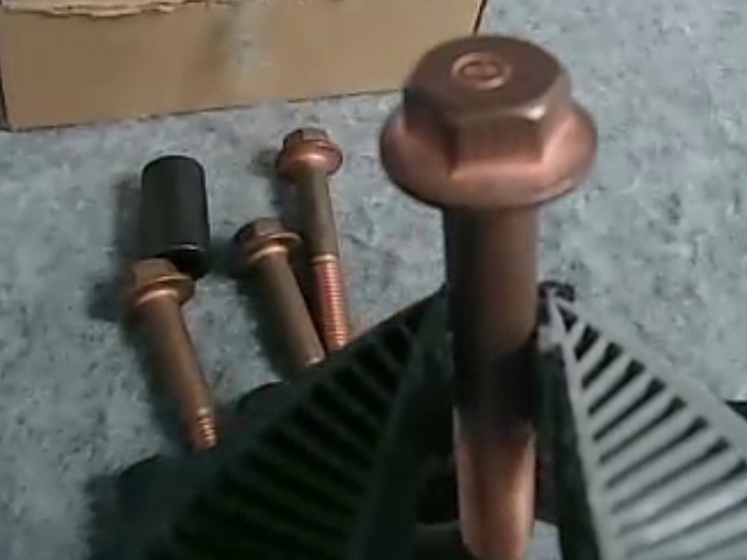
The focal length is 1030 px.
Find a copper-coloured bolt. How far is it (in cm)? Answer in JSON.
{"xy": [263, 245], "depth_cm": 28.9}
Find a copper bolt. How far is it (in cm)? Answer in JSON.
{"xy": [156, 286], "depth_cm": 27.2}
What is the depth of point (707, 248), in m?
0.35
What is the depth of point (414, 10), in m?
0.34
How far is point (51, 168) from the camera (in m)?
0.30
